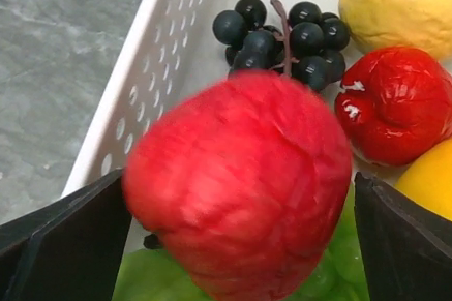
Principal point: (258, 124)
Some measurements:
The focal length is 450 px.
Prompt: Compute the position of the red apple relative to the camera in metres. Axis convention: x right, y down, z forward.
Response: (-0.004, 0.014, 0.116)

